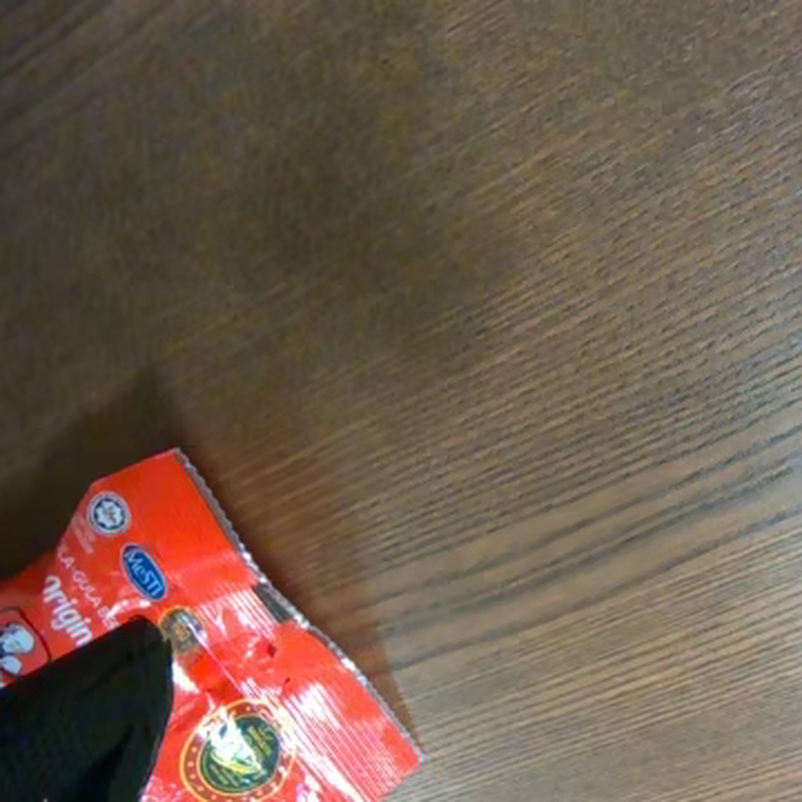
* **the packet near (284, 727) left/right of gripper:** Left.
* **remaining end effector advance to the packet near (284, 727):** 64 millimeters.
